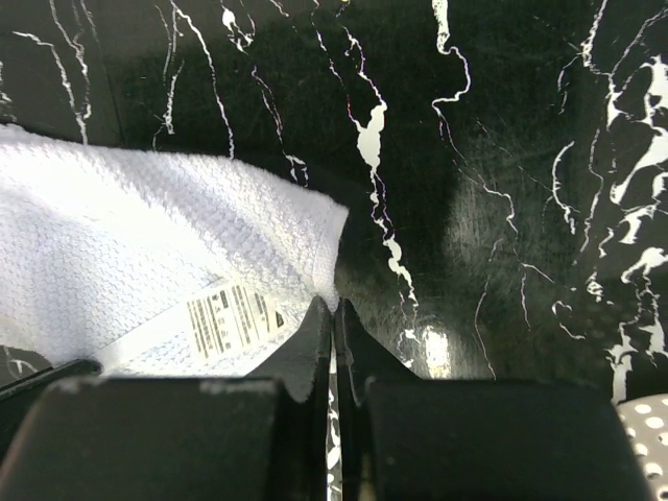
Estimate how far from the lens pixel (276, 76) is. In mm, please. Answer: Somewhere near 187 millimeters.
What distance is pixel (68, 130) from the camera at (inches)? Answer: Estimated at 8.3 inches.
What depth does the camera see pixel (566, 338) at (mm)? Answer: 196 millimeters from the camera.
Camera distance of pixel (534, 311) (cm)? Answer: Approximately 19.5 centimeters.
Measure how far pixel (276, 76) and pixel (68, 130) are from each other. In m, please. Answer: That's roughly 0.115 meters.
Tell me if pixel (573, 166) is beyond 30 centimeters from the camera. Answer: no
